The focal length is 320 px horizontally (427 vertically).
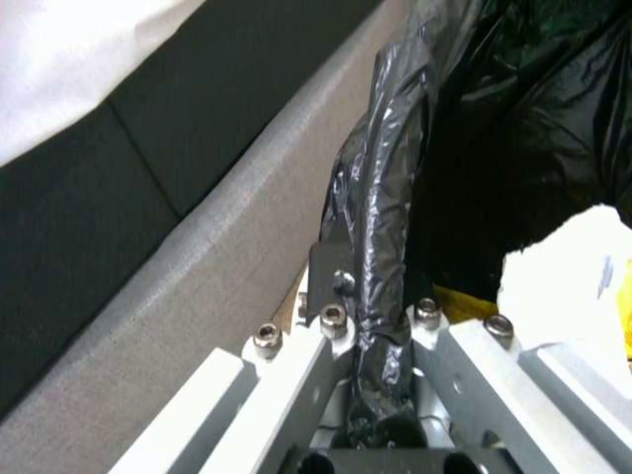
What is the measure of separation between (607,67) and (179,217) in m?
0.35

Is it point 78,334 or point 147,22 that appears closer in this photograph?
point 147,22

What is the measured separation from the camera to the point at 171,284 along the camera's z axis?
32.5 cm

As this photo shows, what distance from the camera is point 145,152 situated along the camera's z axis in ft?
0.94

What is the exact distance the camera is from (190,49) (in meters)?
0.28

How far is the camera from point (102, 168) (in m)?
0.27

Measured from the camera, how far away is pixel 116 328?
30.8cm

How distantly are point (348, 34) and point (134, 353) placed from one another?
0.41 metres

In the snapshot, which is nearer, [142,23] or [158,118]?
[142,23]

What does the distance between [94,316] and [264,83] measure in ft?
0.83

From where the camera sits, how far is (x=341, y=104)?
46.3cm

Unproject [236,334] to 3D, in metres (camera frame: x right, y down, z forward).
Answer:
(-0.107, 0.099, 0.438)

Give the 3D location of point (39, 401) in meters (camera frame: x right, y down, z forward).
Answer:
(-0.255, 0.114, 0.291)

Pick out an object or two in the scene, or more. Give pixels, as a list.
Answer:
- black bag (382, 197)

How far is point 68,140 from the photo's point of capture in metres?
0.24

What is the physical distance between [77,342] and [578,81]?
417 millimetres

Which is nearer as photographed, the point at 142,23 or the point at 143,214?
the point at 142,23

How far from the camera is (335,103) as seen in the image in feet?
1.46
